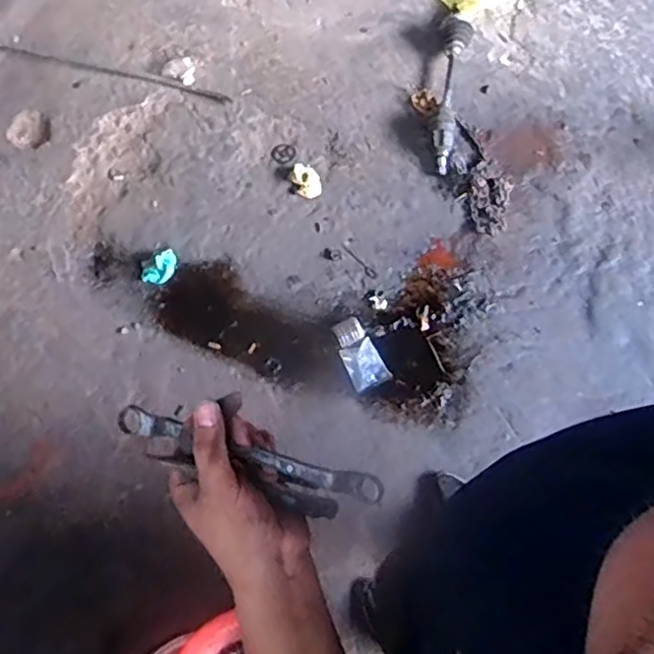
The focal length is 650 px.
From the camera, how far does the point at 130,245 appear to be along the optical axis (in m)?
1.81

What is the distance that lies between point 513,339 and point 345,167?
68.3cm

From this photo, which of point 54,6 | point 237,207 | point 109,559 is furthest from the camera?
point 54,6

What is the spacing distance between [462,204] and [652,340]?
61.7cm

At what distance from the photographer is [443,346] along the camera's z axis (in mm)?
1710

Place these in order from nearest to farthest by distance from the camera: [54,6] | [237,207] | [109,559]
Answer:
[109,559], [237,207], [54,6]

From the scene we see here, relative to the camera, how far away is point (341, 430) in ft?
5.44

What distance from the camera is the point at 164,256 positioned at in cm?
178.7

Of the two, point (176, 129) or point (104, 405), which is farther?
point (176, 129)

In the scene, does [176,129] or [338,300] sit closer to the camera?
[338,300]

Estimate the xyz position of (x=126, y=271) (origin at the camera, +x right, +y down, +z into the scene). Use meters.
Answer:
(-0.553, -0.154, 1.791)

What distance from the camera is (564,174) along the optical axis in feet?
6.05

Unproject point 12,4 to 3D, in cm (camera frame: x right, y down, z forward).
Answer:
(-99.8, -102.3, 205.8)

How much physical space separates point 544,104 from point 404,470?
115.3 cm

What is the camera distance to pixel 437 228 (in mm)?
1829

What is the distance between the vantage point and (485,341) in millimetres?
1705

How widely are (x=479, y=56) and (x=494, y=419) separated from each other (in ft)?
3.60

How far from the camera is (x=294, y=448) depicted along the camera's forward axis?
165.8 centimetres

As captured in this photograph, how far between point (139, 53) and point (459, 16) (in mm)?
994

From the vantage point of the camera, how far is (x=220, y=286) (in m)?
1.77

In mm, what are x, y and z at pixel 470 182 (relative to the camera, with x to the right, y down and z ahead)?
(405, -408, 1835)

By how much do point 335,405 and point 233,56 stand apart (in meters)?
1.10

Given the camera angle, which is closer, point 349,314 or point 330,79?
point 349,314
